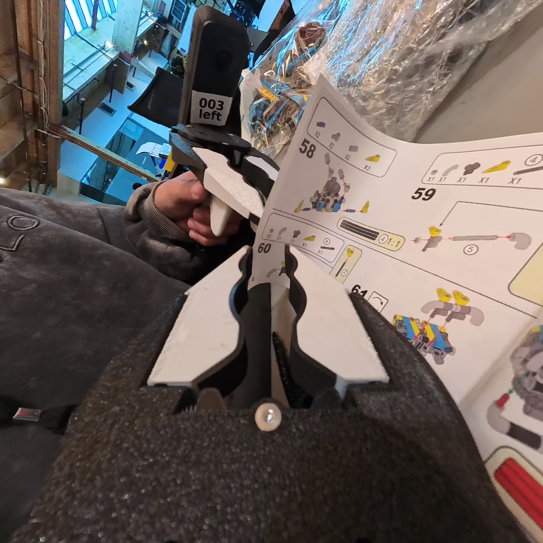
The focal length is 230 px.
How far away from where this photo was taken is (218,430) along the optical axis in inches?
1.93

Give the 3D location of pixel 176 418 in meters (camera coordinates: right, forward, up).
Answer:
(-0.021, 0.051, -0.033)

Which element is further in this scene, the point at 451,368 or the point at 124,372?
the point at 451,368

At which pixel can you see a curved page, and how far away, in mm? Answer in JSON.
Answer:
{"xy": [411, 220], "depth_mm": 133}

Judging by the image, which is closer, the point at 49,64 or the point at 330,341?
the point at 330,341

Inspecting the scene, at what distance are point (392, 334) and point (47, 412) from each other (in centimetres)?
25.6

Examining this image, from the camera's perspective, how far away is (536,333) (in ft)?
0.20

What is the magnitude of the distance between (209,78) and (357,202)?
0.558ft

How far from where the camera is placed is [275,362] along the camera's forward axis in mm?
185

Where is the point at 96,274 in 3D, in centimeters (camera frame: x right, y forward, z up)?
(-18.8, 24.5, -0.3)

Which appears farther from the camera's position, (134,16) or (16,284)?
(134,16)

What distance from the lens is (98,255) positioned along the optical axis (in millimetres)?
256

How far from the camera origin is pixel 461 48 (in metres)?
0.12

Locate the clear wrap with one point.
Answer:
(411, 58)

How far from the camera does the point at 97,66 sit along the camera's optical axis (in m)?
4.61

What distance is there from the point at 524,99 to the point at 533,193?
2.16 inches

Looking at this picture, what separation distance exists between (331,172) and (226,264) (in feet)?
0.32

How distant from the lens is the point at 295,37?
278 millimetres

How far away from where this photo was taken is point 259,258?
0.16 m
